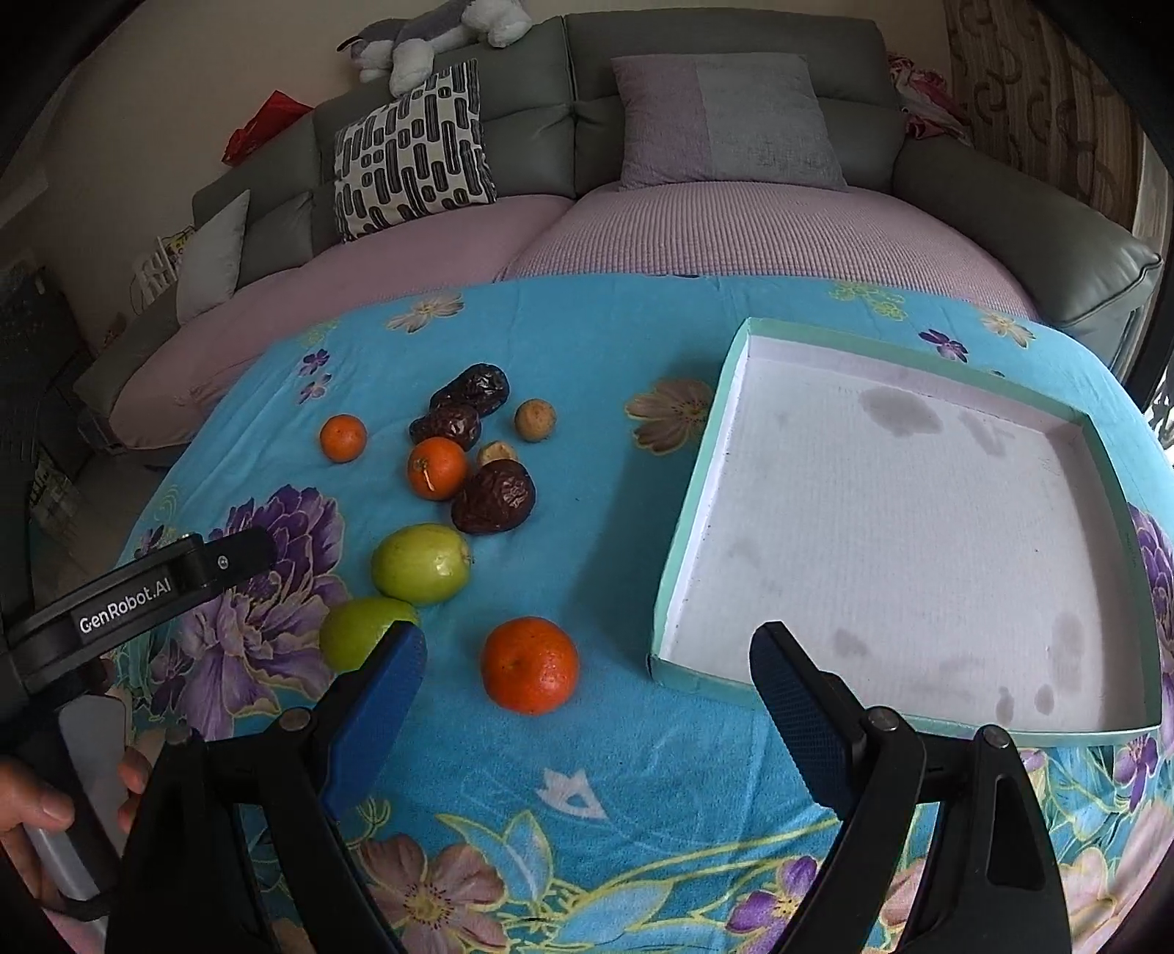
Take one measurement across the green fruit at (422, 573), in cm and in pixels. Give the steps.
Actual size ≈ 3.8 cm
Edge pixels: (413, 526), (429, 604)
Apparent size = √((429 − 413)² + (604 − 526)²) = 80 px
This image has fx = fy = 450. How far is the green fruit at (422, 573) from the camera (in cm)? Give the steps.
Distance from the camera = focal length × actual size ÷ apparent size = 450 × 3.8 ÷ 80 = 21.4 cm
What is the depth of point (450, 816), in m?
0.14
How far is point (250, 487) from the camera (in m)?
0.30
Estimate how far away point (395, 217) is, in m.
0.75
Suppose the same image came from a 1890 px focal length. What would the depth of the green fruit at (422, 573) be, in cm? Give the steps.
Distance from the camera = focal length × actual size ÷ apparent size = 1890 × 3.8 ÷ 80 = 89.8 cm
